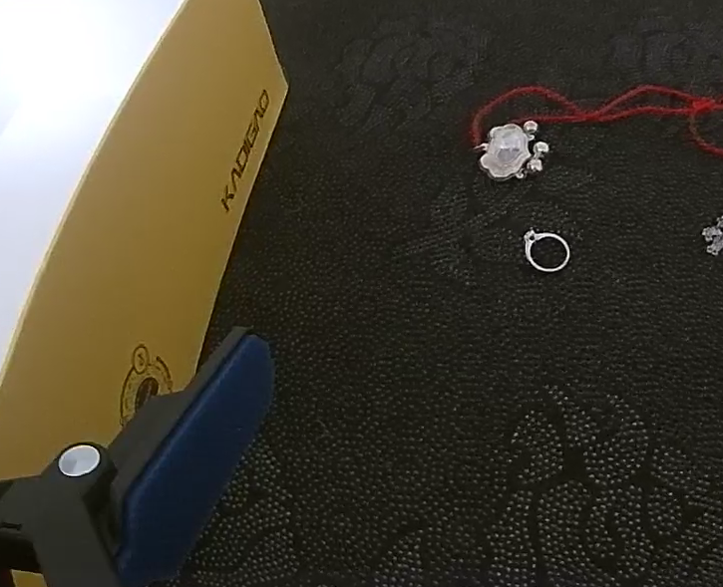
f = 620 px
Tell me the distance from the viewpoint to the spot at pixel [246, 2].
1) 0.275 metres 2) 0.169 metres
1
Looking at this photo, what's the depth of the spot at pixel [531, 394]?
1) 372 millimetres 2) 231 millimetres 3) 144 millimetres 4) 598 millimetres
2
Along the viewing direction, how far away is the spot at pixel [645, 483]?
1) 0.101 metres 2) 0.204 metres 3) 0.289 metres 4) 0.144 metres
2
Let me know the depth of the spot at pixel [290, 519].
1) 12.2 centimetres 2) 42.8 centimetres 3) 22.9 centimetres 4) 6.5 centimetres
3
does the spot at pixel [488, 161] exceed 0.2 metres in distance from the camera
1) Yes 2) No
1
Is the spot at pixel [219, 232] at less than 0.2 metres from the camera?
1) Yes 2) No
2
